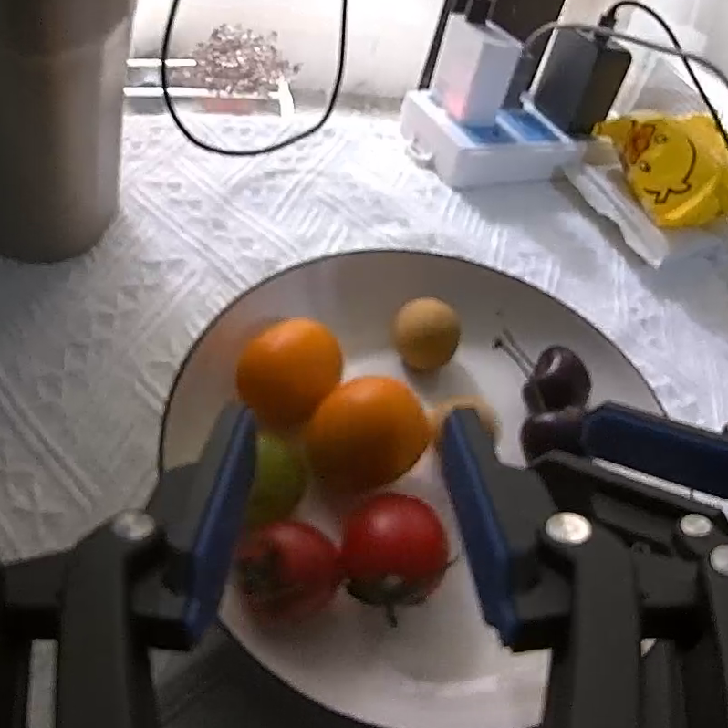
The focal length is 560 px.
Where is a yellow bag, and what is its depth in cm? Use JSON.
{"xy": [680, 170], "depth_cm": 28.6}
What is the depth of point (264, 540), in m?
0.128
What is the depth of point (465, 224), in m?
0.293
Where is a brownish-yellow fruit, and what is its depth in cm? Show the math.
Location: (427, 326)
Edge pixels: (426, 297), (426, 370)
Size in the image = 370 - 297 = 73 px
Real size ~ 2.7 cm
Depth = focal length * real size / size in the image = 560 * 2.7 / 73 = 20.7 cm
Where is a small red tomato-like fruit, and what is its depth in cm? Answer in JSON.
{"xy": [290, 573], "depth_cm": 12.2}
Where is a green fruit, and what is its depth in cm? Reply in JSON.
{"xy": [280, 483], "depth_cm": 14.3}
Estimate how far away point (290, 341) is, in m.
0.170
